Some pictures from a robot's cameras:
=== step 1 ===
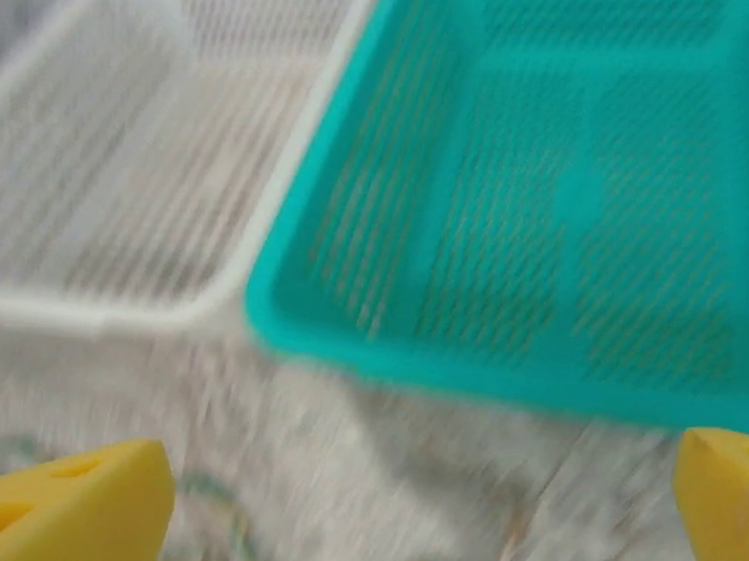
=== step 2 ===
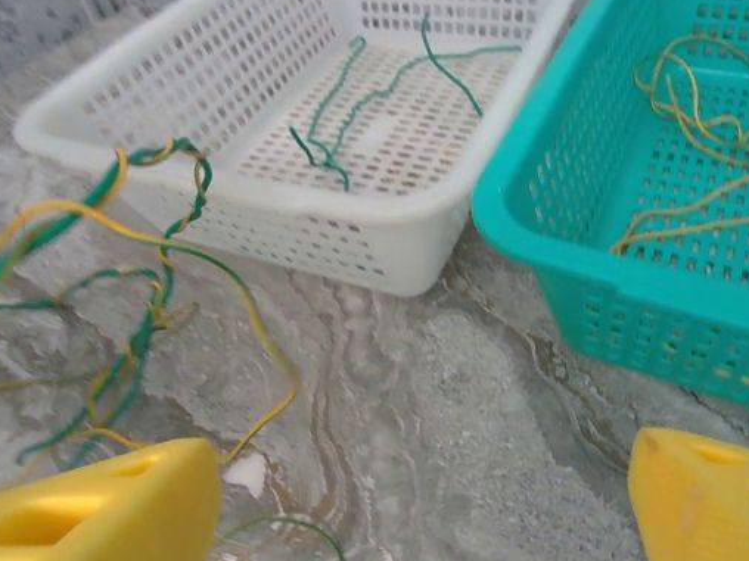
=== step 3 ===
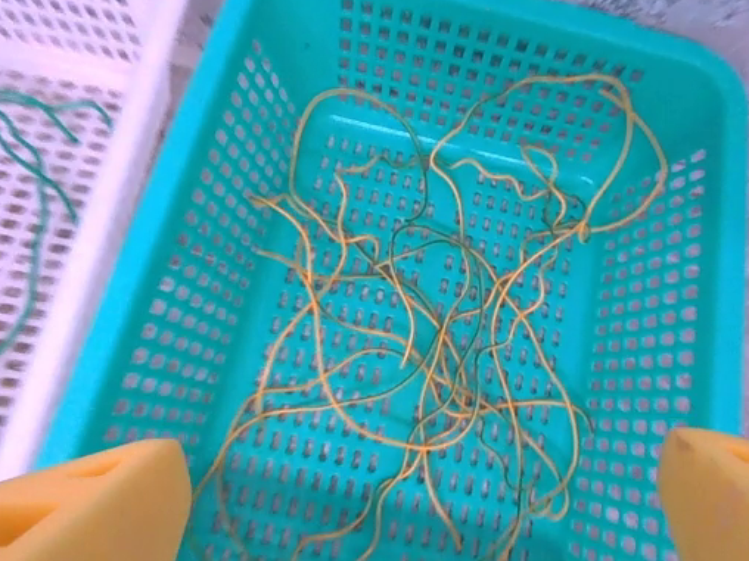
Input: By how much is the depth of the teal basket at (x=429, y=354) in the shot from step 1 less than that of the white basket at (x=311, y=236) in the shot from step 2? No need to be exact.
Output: 0.07 m.
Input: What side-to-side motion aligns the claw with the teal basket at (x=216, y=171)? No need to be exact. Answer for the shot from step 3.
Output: 0.09 m to the left.
